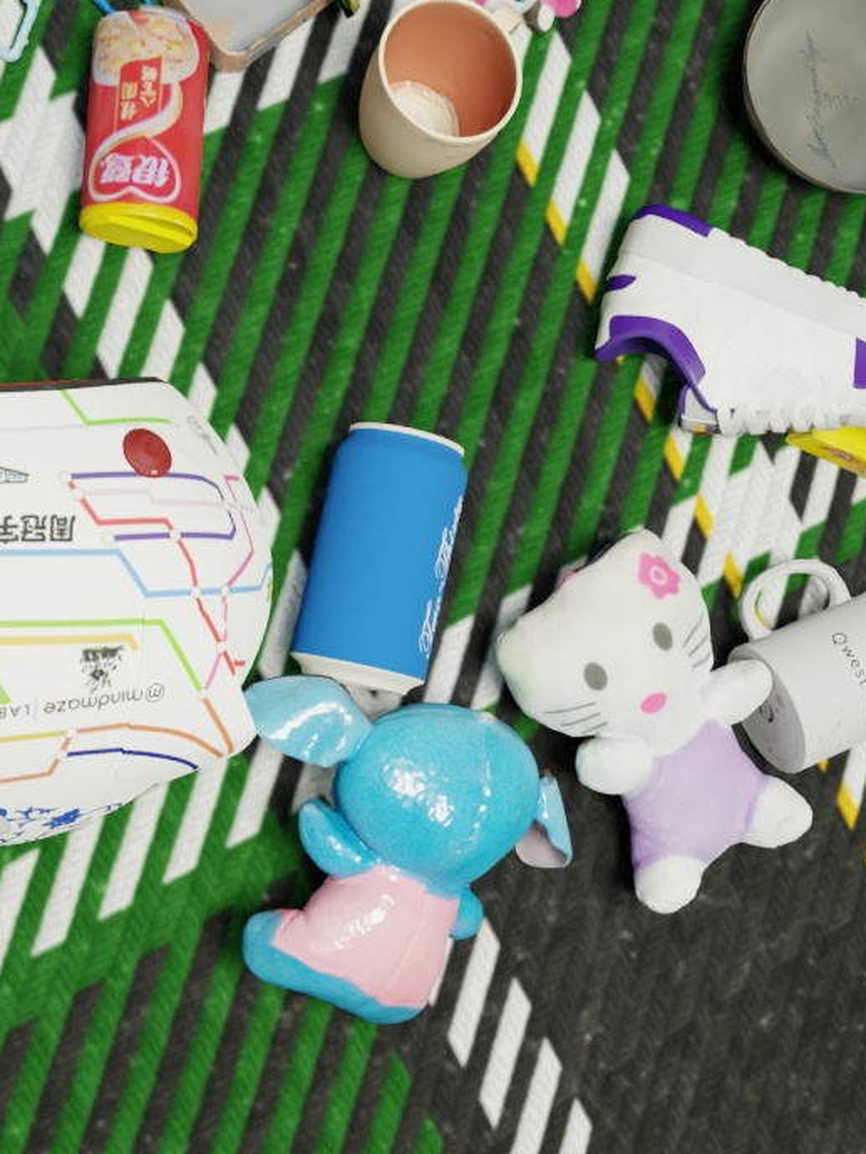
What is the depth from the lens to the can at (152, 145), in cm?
88.2
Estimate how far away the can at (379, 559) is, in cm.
88.9
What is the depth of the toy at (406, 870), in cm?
85.8
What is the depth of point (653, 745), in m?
0.873
